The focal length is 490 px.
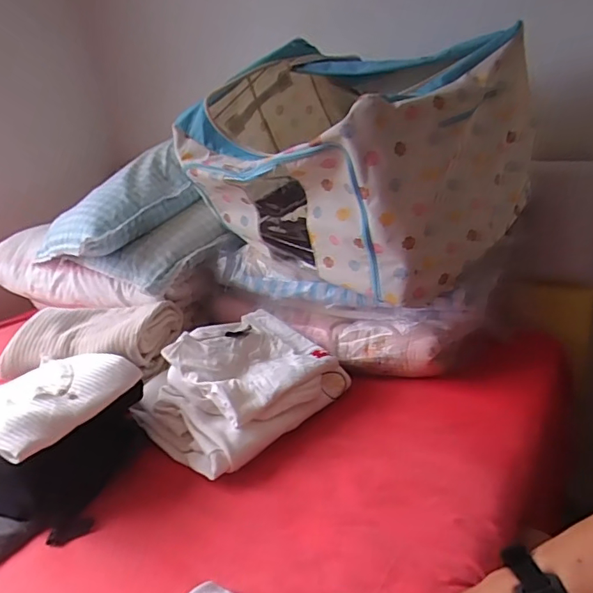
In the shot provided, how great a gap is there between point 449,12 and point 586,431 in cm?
92.0

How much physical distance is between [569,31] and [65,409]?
1.06 meters

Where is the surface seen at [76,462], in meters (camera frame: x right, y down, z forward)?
(-0.330, 0.249, 0.737)

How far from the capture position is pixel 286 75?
1.03 m

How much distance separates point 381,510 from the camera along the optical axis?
0.66 metres

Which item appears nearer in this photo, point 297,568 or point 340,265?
point 297,568

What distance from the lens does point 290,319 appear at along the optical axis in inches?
39.55

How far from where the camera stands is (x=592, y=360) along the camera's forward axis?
102.1 centimetres

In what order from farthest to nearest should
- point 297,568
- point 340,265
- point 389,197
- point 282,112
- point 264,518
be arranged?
point 282,112 > point 340,265 > point 389,197 > point 264,518 > point 297,568

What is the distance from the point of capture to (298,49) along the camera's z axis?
102.7 centimetres

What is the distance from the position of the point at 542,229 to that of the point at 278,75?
61.2cm

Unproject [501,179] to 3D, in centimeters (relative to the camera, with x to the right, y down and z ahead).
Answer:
(35.6, -20.4, 85.3)

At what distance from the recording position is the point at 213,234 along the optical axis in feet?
3.51

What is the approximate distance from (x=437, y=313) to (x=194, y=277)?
523 millimetres

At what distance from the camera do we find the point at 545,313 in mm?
1001

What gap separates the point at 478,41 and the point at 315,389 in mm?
690

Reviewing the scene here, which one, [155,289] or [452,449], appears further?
[155,289]

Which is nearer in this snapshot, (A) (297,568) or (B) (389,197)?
(A) (297,568)

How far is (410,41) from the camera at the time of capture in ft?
3.56

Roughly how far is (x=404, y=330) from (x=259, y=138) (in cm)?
55.0

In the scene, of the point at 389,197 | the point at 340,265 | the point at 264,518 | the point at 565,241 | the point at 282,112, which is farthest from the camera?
the point at 282,112

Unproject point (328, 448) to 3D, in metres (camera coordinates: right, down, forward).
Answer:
(0.050, 0.242, 0.781)

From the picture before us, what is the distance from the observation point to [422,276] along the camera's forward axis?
2.607 feet
